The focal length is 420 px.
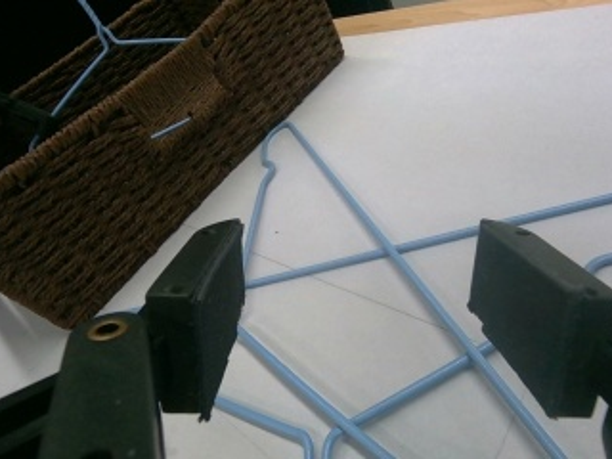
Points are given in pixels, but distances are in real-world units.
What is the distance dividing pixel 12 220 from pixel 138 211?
0.272 feet

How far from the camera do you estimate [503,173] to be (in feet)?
0.800

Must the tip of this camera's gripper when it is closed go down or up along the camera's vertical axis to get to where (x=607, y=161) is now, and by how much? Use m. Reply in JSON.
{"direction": "up", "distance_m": 0.043}

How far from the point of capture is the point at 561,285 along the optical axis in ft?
0.226

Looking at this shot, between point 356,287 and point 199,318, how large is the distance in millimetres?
172

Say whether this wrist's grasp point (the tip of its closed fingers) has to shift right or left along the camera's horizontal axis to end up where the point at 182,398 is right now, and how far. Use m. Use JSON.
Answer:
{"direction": "left", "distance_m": 0.035}

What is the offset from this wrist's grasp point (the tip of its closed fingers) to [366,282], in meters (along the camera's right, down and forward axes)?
(0.022, 0.023, 0.123)

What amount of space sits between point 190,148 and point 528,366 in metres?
0.323

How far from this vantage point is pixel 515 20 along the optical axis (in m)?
0.350

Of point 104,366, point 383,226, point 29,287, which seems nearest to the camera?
point 104,366

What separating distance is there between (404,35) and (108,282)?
0.362 meters

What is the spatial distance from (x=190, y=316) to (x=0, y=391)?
33.6 centimetres

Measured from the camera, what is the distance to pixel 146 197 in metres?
0.335

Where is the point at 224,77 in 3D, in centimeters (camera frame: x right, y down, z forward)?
(-6.8, -12.9, 35.4)

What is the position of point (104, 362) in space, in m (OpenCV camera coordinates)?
(-0.029, 0.019, 0.062)

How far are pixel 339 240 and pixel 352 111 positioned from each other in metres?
0.147

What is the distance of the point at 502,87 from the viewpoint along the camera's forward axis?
29.7cm

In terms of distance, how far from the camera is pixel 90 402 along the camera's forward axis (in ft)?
0.178

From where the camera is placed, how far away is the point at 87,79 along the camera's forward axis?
504mm

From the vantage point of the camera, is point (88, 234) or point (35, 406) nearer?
point (35, 406)

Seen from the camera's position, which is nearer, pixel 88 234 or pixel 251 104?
pixel 88 234

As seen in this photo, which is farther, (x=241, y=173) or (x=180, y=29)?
(x=180, y=29)

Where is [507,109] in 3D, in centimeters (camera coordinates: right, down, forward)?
(13.8, -8.2, 27.8)

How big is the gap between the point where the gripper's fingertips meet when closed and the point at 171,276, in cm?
5.1

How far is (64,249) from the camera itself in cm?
30.1

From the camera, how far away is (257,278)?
273 millimetres

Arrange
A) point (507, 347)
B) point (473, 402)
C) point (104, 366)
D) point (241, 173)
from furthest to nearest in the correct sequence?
1. point (241, 173)
2. point (473, 402)
3. point (507, 347)
4. point (104, 366)
